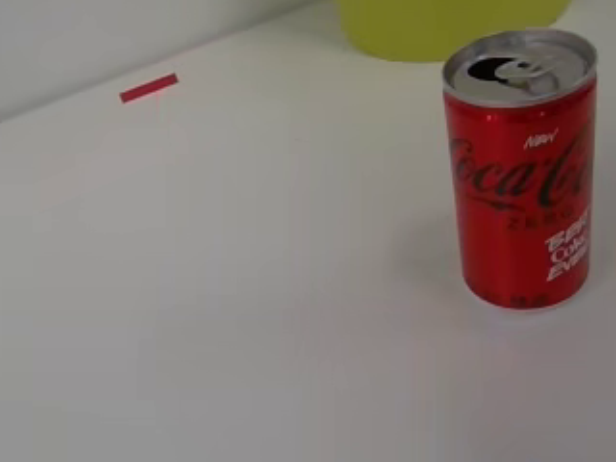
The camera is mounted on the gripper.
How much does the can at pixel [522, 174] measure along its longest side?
I'd put the can at pixel [522, 174] at 0.109 metres.
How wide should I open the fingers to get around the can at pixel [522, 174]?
About 0.049 metres across.
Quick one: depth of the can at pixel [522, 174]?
I'd estimate 0.266 metres.
